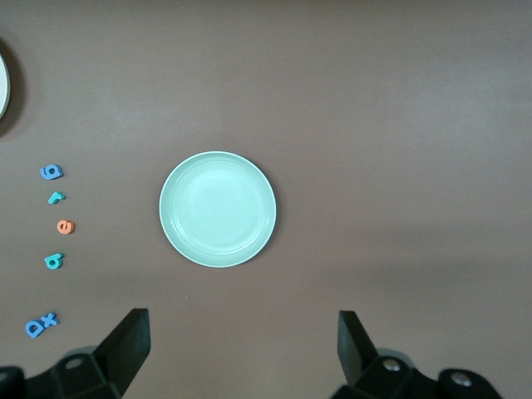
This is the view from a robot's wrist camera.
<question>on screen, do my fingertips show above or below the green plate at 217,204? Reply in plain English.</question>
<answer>In the frame, the fingertips are below the green plate at 217,204.</answer>
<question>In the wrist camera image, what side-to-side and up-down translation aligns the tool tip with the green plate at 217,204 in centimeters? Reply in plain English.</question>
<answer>The move is 7.4 centimeters to the left and 0.7 centimeters up.</answer>
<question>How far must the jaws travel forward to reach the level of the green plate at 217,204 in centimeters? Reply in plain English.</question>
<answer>40.5 centimeters.</answer>
